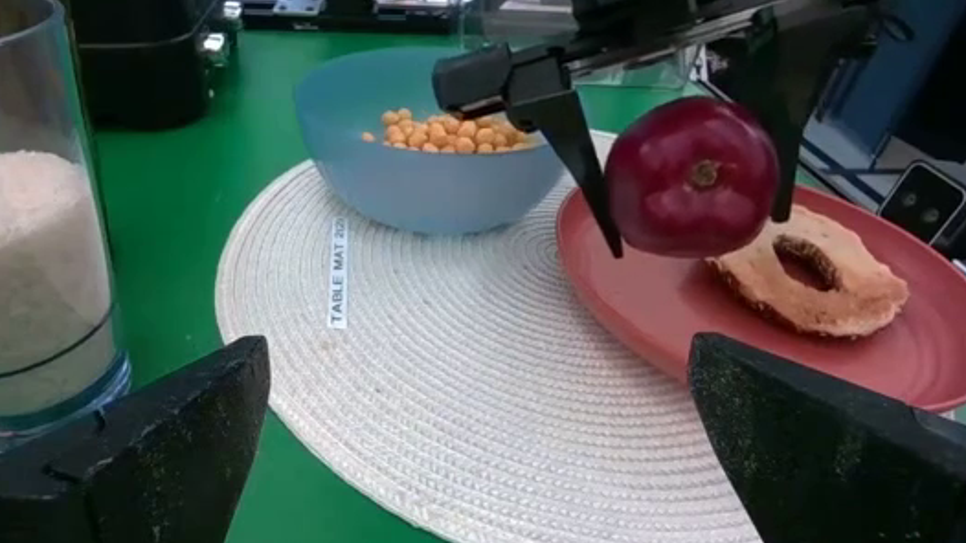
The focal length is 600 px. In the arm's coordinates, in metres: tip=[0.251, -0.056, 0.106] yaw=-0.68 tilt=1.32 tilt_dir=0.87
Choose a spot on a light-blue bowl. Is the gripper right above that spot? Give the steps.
Light-blue bowl: pixel (421, 164)
Where the gripper would land: below the picture
Error right in the picture ≈ -0.008 m
Error up in the picture ≈ 0.185 m
Picture right, in the arm's axes = (cos(yaw), sin(yaw)) = (cos(-0.68), sin(-0.68)) = (0.778, -0.629)
Picture up, in the arm's axes = (-sin(yaw), cos(yaw)) = (0.629, 0.778)
Move = error right · picture right + error up · picture up = -0.008 · (0.778, -0.629) + 0.185 · (0.629, 0.778) = (0.110, 0.149) m
Target = tip + move = (0.251, -0.056) + (0.110, 0.149) = (0.361, 0.093) m
Distance to move = √(0.110² + 0.149²) = 0.185 m
Lined up (within 0.02 m)? 0.185 ≥ 0.02, so no
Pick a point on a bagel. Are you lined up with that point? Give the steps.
Bagel: pixel (814, 283)
Where the gripper would land: below the picture
Error right in the picture ≈ 0.204 m
Error up in the picture ≈ 0.170 m
Picture right, in the arm's axes = (cos(yaw), sin(yaw)) = (cos(-0.68), sin(-0.68)) = (0.778, -0.629)
Picture up, in the arm's axes = (-sin(yaw), cos(yaw)) = (0.629, 0.778)
Move = error right · picture right + error up · picture up = 0.204 · (0.778, -0.629) + 0.170 · (0.629, 0.778) = (0.266, 0.004) m
Target = tip + move = (0.251, -0.056) + (0.266, 0.004) = (0.517, -0.052) m
Distance to move = √(0.266² + 0.004²) = 0.266 m
Lined up (within 0.02 m)? 0.266 ≥ 0.02, so no
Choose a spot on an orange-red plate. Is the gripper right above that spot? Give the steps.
Orange-red plate: pixel (937, 354)
Where the gripper would land: below the picture
Error right in the picture ≈ 0.229 m
Error up in the picture ≈ 0.114 m
Picture right, in the arm's axes = (cos(yaw), sin(yaw)) = (cos(-0.68), sin(-0.68)) = (0.778, -0.629)
Picture up, in the arm's axes = (-sin(yaw), cos(yaw)) = (0.629, 0.778)
Move = error right · picture right + error up · picture up = 0.229 · (0.778, -0.629) + 0.114 · (0.629, 0.778) = (0.250, -0.055) m
Target = tip + move = (0.251, -0.056) + (0.250, -0.055) = (0.501, -0.111) m
Distance to move = √(0.250² + (-0.055)²) = 0.256 m
Lined up (within 0.02 m)? 0.256 ≥ 0.02, so no
